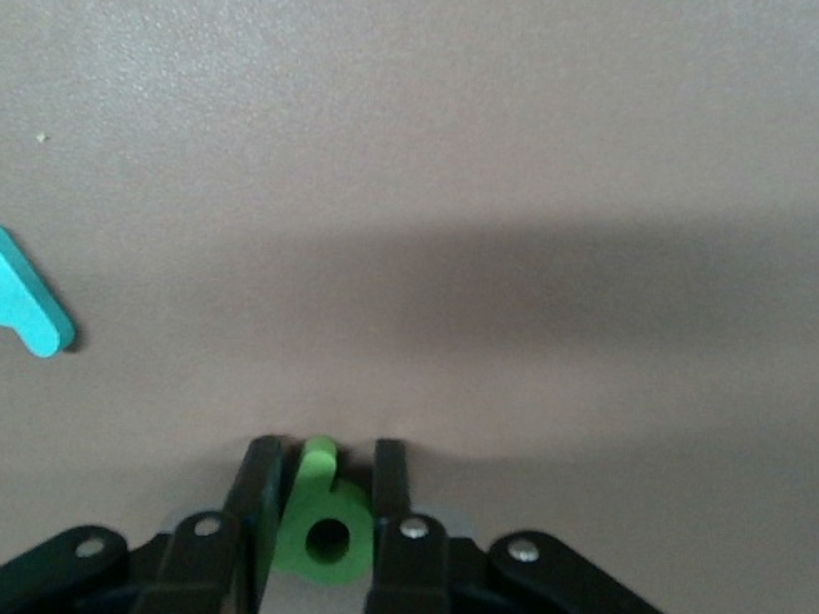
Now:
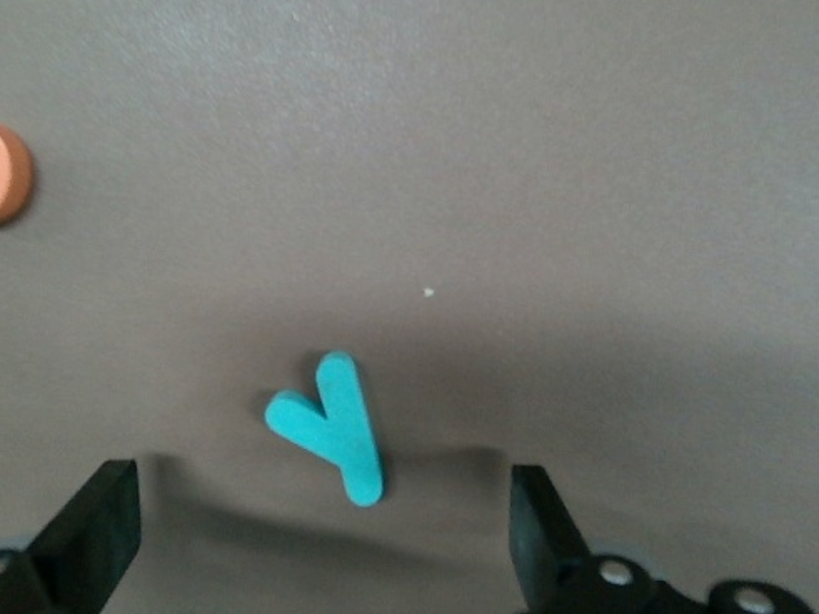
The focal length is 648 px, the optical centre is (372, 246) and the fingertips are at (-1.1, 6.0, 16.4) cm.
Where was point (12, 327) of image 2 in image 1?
out of view
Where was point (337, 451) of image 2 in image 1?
[5, 313]
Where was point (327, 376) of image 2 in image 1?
out of view
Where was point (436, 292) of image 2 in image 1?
[48, 136]
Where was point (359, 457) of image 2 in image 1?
[27, 313]
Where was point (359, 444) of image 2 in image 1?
[21, 300]
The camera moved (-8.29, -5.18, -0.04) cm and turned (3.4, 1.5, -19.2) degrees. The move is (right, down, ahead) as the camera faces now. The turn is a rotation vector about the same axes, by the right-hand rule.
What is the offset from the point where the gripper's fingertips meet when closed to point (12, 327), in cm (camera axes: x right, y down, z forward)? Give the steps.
Same point in image 1: out of view, so can't triangulate
Depth by eye ≈ 15.7 cm
Right of the camera = (x - centre x) * depth / focal length = (12 - 372) * 15.7 / 648 = -8.7 cm
Down from the camera = (y - centre y) * depth / focal length = (327 - 246) * 15.7 / 648 = 2.0 cm
Offset = (right, down, depth) - fingertips = (-8.7, 2.0, 15.7) - (-1.1, 6.0, 16.4) = (-7.6, -4.0, -0.7) cm
Between the fingers? no
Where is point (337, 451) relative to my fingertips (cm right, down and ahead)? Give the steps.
Same point in image 1: (5, 313)
Lens distortion: small
Without the rotation = (5, 313) rotated by (-3.4, -1.5, 19.2) degrees = (-26, 223)
Disparity in x = -26 - 337 = -363 px
Pixels from centre = -26 - 372 = -398 px
Depth = (focal length * move right - pixels from centre * move ahead) / disparity = (648 * (-8.29) - (-398) * (-0.04)) / (-363) = (-5371.92 - 15.92) / (-363) = -5387.84 / (-363) = 14.8 cm
Right of the camera = (x - centre x) * depth / focal length = (337 - 372) * 14.8 / 648 = -0.8 cm
Down from the camera = (y - centre y) * depth / focal length = (451 - 246) * 14.8 / 648 = 4.7 cm
Offset = (right, down, depth) - fingertips = (-0.8, 4.7, 14.8) - (-1.1, 6.0, 16.4) = (0.3, -1.3, -1.6) cm
Between the fingers? maybe
